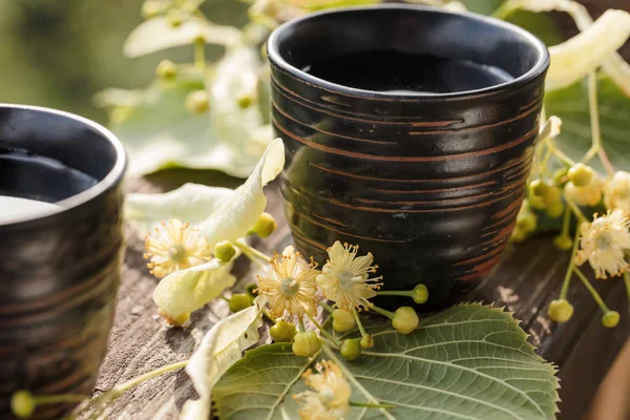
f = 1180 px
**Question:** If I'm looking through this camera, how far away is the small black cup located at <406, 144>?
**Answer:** The depth is 27 cm.

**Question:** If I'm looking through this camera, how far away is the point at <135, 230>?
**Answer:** The depth is 36 cm.

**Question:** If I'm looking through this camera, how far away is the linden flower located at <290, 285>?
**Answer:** The depth is 29 cm.

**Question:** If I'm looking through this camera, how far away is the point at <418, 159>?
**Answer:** The depth is 27 cm.

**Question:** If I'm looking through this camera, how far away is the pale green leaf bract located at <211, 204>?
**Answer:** The depth is 33 cm.

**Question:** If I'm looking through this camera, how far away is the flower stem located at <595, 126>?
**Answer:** The depth is 36 cm.

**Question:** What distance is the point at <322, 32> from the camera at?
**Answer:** Roughly 33 cm.

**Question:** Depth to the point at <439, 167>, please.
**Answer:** 28 cm.

